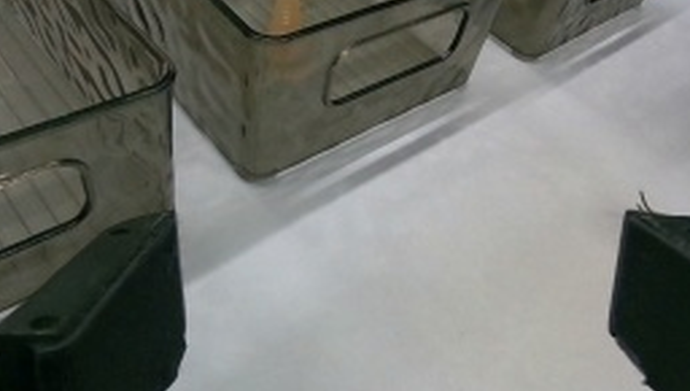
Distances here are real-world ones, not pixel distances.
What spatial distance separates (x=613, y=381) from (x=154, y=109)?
19.5cm

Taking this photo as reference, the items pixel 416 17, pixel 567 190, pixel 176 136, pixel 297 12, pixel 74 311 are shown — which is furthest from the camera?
pixel 297 12

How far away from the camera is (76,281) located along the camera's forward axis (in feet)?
0.251

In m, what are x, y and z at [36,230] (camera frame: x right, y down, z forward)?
(-0.116, 0.013, 0.220)

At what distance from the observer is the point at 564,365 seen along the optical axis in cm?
22.5

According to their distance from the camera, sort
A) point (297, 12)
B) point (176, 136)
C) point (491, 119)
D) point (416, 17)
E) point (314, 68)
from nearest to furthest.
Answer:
point (314, 68)
point (416, 17)
point (176, 136)
point (491, 119)
point (297, 12)

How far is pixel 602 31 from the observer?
39.6cm

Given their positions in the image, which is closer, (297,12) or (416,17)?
(416,17)

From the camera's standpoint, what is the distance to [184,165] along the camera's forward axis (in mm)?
258

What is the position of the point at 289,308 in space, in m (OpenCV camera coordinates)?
(-0.021, 0.043, 0.221)

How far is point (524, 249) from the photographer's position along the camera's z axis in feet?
0.852

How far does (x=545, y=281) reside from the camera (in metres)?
0.250

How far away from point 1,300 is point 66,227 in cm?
3.4

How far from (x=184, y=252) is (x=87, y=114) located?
80 mm

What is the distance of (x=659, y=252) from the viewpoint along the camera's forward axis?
0.281 ft

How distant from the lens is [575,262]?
0.851ft

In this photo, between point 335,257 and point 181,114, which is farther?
point 181,114

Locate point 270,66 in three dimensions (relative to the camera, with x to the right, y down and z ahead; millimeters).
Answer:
(-26, -46, 209)

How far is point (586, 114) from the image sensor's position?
0.332 m

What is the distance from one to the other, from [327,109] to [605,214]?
0.478 feet

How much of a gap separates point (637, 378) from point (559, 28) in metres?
0.208

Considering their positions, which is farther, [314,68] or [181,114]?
[181,114]

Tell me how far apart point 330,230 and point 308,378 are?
0.066 meters
